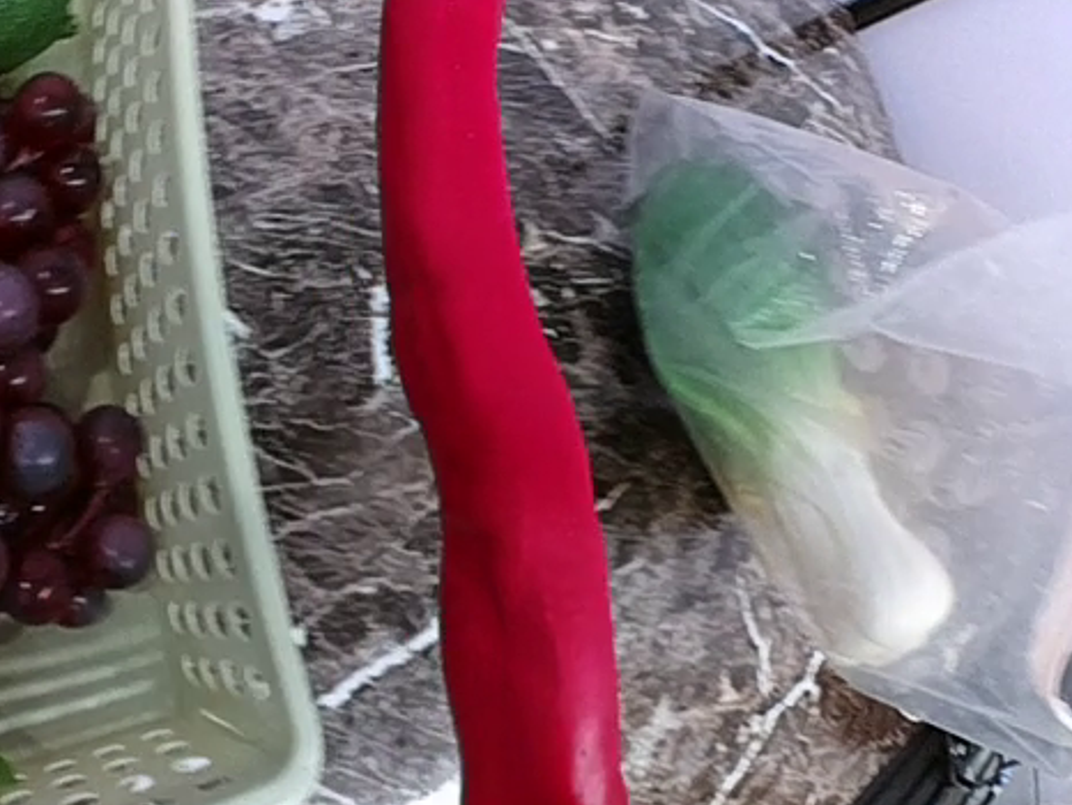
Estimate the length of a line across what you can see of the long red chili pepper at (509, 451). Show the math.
Physical size ~ 1.7 cm
Opposite edges: (434, 461), (584, 442)
Apparent size = sqrt((584 - 434)**2 + (461 - 442)**2) = 151 px
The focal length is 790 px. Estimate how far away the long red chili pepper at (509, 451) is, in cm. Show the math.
Depth = focal length * physical size / apparent size = 790 * 1.7 / 151 = 8.9 cm
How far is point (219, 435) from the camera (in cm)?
15.9
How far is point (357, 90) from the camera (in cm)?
29.5
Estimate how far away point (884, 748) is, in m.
0.50
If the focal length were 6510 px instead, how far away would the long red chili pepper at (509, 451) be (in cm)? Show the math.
Depth = focal length * physical size / apparent size = 6510 * 1.7 / 151 = 73.3 cm
